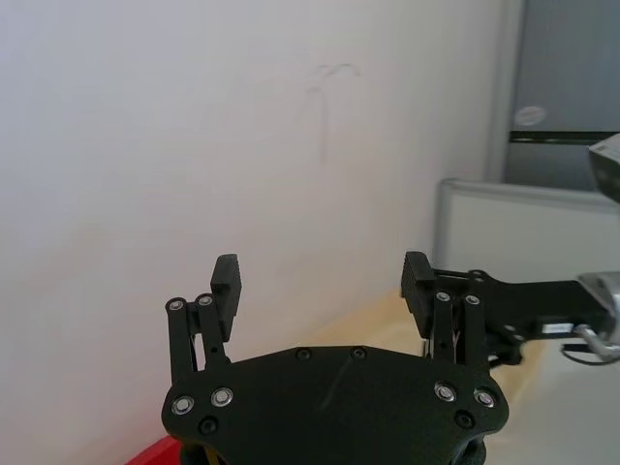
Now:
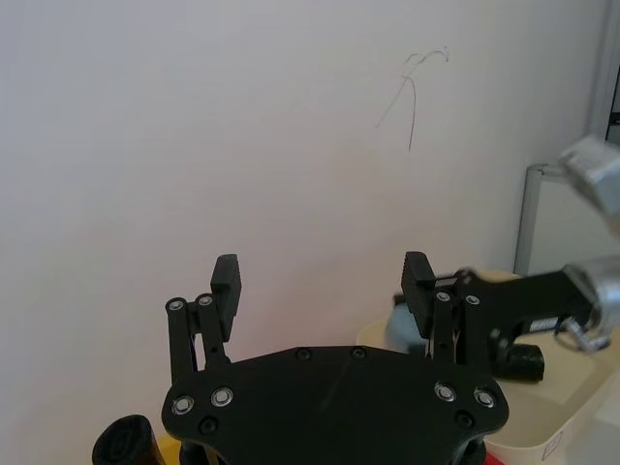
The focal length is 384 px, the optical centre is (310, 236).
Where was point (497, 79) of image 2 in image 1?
[408, 95]
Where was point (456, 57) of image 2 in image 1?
[368, 71]
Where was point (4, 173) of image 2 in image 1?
out of view
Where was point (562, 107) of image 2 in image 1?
[468, 124]
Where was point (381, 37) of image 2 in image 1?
[289, 45]
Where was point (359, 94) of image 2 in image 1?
[268, 103]
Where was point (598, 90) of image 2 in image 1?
[497, 111]
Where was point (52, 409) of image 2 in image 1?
out of view
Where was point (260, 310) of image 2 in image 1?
hidden
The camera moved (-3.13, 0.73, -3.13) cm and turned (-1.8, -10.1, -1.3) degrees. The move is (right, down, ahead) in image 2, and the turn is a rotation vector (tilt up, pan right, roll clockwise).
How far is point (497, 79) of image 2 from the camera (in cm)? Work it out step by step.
In image 1: (408, 95)
Lens distortion: small
With the camera's turn undone = (408, 95) rotated by (1.8, 10.1, 1.3) degrees = (490, 75)
Parallax in x = 490 - 497 = -7 px, too small to triangulate
Estimated depth ~ 69.4 cm
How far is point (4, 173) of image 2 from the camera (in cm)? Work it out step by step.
In image 1: out of view, so can't triangulate
Estimated depth ~ 31.6 cm
